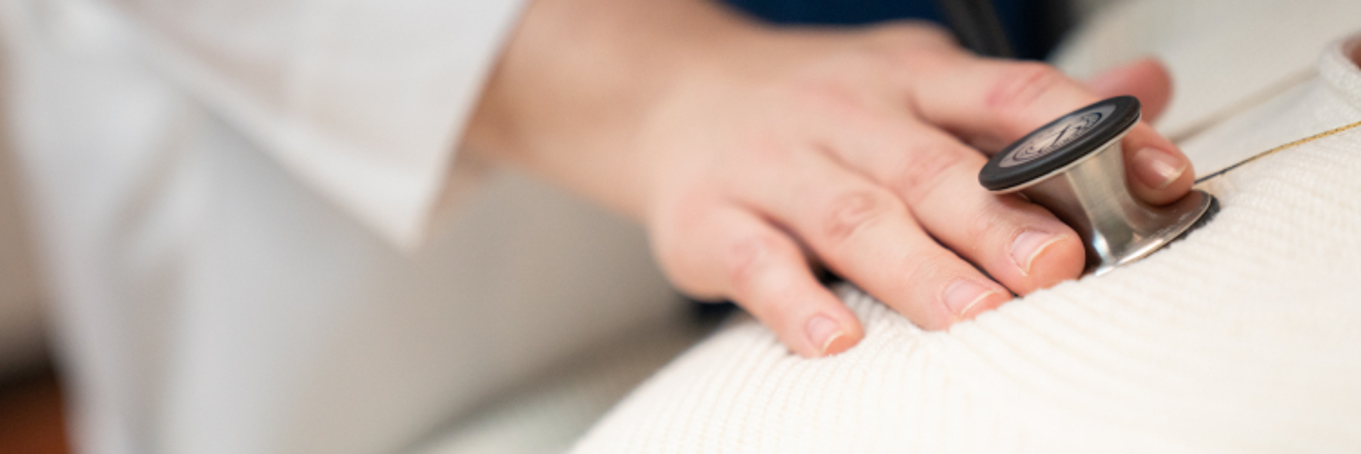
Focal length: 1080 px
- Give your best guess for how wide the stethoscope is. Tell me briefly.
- The true width of the stethoscope is 42 millimeters.
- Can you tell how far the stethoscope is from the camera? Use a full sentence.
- The distance from the camera to the stethoscope comes out to 234 millimeters.
